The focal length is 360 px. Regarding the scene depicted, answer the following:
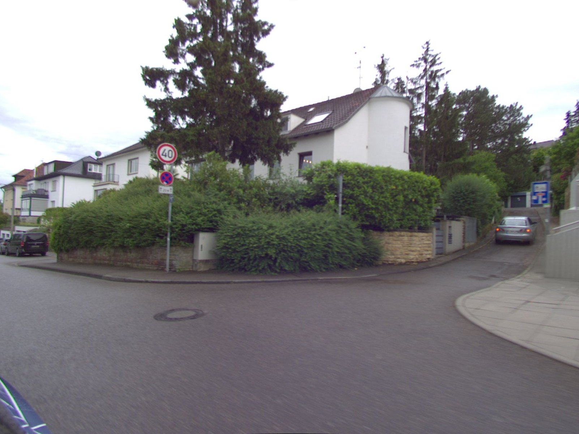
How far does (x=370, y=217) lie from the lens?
12923mm

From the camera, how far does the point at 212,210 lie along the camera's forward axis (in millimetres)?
11219

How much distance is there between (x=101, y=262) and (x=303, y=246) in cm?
899

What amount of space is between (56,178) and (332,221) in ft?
196

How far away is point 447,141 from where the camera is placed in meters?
35.5

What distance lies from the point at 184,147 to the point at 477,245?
15626mm

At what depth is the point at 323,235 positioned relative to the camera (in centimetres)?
1059

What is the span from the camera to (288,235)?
406 inches

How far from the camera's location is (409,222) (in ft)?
46.0

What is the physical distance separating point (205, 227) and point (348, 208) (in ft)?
16.0

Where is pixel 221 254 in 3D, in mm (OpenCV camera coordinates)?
(-2000, 1069, 10744)

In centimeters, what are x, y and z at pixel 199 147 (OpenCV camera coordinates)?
(-376, -286, 1518)

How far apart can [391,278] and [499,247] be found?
11.3m

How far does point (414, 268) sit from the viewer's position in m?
13.0

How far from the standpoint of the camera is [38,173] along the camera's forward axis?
78.9m

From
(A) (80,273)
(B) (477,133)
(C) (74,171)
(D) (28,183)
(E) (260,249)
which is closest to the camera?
(E) (260,249)

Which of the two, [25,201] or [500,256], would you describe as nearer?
[500,256]

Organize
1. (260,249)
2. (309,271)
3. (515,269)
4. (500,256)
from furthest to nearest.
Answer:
(500,256), (515,269), (309,271), (260,249)

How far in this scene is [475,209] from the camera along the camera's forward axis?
18.4m

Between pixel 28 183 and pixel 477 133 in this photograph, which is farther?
pixel 28 183

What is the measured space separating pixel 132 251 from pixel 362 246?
8.01m

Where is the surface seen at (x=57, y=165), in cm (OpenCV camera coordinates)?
(-3832, -835, 6032)

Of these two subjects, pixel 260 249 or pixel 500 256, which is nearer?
pixel 260 249
